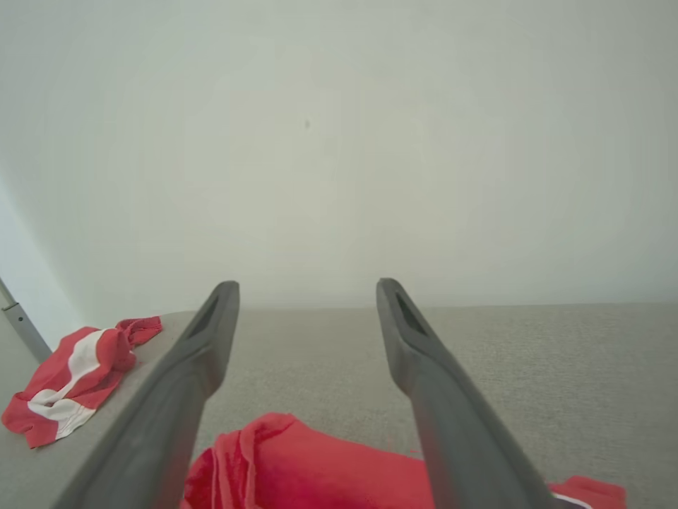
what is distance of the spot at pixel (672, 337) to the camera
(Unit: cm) 27.6 cm or so.
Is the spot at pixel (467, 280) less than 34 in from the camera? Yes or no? Yes.
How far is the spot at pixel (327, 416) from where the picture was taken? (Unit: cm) 27.5 cm.
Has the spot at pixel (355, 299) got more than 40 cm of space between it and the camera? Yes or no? Yes.
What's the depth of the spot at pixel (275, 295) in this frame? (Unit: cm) It's about 68.6 cm away.
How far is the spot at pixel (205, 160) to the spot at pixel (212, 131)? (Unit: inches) The distance is about 2.2 in.
